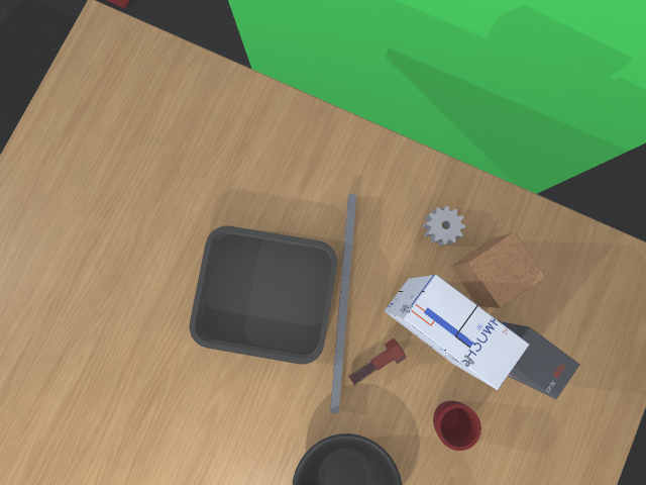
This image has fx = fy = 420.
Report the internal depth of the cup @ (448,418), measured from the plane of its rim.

4 cm

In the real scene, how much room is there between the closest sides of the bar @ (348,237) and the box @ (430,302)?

5 cm

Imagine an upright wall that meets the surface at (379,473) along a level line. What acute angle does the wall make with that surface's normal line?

40 degrees

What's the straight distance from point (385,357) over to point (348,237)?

15 cm

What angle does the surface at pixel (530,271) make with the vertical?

90 degrees

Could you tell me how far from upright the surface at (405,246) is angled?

90 degrees

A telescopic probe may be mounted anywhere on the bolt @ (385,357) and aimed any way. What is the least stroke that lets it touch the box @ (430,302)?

2 cm

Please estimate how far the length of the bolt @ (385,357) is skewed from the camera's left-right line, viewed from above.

33 degrees

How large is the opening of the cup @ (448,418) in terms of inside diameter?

4 cm

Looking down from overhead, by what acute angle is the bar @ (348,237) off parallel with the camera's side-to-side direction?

85 degrees

